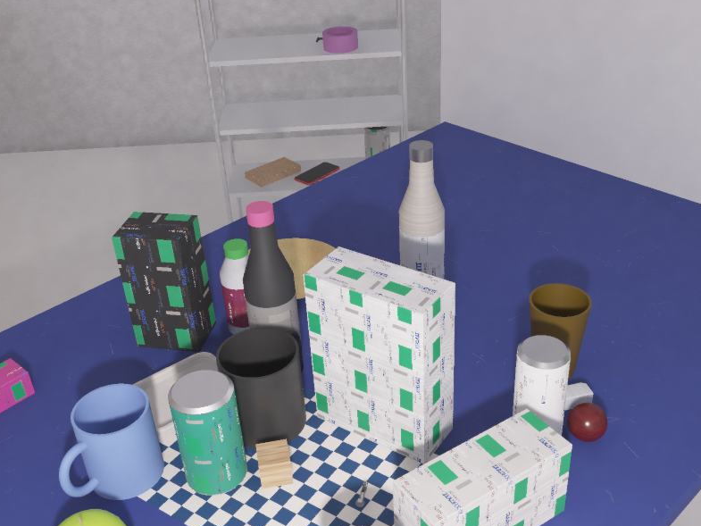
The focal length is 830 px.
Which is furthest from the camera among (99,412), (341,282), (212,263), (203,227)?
(203,227)

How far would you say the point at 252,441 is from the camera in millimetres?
920

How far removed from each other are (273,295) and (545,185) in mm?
656

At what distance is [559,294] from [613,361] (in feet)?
0.379

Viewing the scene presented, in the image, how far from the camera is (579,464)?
2.888ft

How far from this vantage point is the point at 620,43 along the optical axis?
132.4cm

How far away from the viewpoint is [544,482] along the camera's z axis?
2.567 ft

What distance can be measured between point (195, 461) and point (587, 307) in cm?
47.3

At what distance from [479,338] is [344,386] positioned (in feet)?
0.800

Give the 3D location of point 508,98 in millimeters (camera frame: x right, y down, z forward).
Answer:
(293, -304, 1533)

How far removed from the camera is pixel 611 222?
51.24 inches

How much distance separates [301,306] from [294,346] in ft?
0.754

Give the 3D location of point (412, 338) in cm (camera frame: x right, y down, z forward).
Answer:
(6.0, 7.3, 80.8)

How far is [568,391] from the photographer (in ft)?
3.119

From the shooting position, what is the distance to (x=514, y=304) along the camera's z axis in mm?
1132

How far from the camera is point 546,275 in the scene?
1187 millimetres

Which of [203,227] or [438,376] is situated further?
[203,227]

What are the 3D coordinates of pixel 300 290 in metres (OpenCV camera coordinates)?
(-0.071, 0.039, 1.180)

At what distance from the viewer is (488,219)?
1.331 metres

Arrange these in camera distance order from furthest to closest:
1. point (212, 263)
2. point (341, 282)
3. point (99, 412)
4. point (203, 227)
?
point (203, 227) > point (212, 263) > point (99, 412) > point (341, 282)

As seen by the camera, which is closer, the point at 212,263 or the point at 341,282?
the point at 341,282

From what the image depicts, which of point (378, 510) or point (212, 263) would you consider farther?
point (212, 263)

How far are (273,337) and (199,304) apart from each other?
0.535 feet
